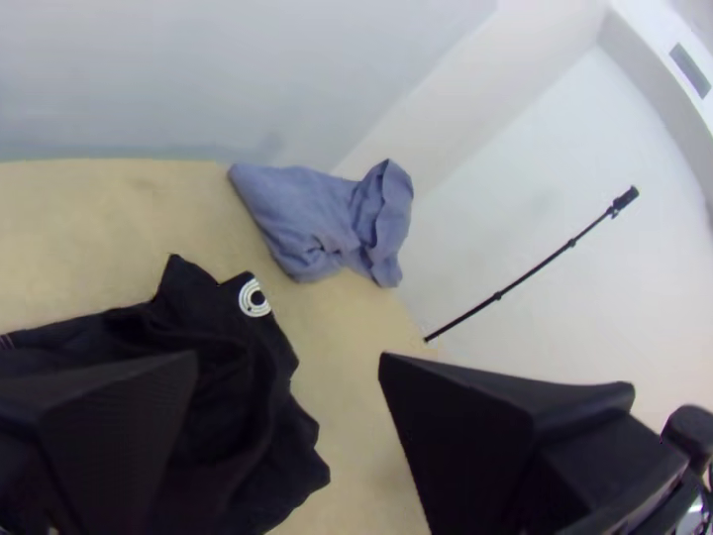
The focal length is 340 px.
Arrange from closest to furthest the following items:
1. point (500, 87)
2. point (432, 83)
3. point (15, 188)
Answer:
point (15, 188), point (432, 83), point (500, 87)

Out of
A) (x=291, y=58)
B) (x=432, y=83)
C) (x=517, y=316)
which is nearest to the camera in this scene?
(x=291, y=58)

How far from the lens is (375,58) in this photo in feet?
1.873

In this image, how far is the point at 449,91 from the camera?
33.29 inches

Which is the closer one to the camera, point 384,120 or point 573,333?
point 384,120

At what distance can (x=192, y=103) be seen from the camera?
40.4 cm

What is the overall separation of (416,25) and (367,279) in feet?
1.642

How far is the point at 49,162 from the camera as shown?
19.6 cm

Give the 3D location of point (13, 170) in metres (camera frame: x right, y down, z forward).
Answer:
(-0.273, -0.085, 0.163)

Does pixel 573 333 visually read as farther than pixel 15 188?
Yes

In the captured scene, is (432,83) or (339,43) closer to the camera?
(339,43)

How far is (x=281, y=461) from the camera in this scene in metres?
0.169

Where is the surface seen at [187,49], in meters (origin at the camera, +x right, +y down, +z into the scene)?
(-0.192, -0.275, 0.320)

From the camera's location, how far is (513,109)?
1295 millimetres

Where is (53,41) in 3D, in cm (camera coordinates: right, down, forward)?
(-28.3, -23.7, 18.0)

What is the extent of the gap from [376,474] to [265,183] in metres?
0.324

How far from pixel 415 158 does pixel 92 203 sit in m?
1.046

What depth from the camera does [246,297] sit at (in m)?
0.226

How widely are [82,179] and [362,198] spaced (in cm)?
34.4

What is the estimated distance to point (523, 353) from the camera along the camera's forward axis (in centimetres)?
141.5

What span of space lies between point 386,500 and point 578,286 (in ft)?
4.502

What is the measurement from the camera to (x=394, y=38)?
1.774 feet

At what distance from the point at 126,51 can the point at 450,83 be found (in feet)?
2.598
